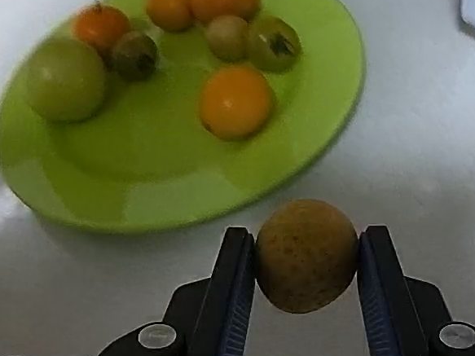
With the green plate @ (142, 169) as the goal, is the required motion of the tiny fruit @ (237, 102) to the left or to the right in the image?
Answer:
left
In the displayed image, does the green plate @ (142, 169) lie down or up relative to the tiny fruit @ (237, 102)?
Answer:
down
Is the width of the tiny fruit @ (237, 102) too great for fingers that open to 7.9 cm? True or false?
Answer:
False
